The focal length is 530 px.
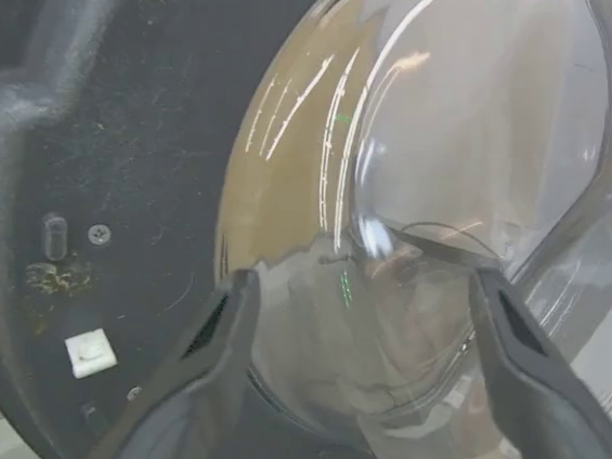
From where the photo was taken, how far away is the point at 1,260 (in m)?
0.196

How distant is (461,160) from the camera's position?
21.7 cm

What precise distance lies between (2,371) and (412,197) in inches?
6.68

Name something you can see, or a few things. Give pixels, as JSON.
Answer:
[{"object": "glass bowl", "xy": [468, 180]}]

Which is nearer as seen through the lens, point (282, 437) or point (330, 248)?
point (330, 248)

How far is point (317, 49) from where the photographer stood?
21.1 cm

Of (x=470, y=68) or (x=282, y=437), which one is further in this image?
(x=282, y=437)

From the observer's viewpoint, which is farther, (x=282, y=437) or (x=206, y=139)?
(x=282, y=437)

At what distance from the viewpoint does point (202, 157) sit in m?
0.215

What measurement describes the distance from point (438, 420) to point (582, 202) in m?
0.123

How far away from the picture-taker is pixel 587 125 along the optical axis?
233mm

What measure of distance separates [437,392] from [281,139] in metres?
0.123

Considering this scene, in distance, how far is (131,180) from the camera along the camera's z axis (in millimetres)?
205

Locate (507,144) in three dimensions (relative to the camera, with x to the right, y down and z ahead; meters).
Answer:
(0.087, -0.037, 0.222)

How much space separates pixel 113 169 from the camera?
20.1cm

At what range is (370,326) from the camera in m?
0.215

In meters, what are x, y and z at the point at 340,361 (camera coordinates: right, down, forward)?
(0.015, 0.056, 0.224)

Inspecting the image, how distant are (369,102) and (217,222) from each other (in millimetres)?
79
